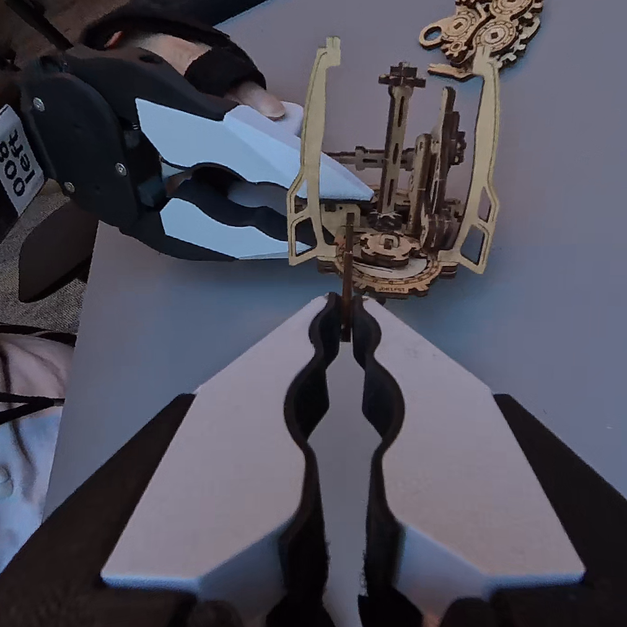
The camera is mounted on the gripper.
nearest pick (pixel (118, 536), pixel (144, 161))	pixel (118, 536)
pixel (551, 479) depth	0.073 m
pixel (210, 462) distance to camera	0.081 m
camera range to pixel (91, 27)	0.257 m
range to pixel (426, 202)	0.177 m
distance camera to pixel (101, 249)	0.361 m
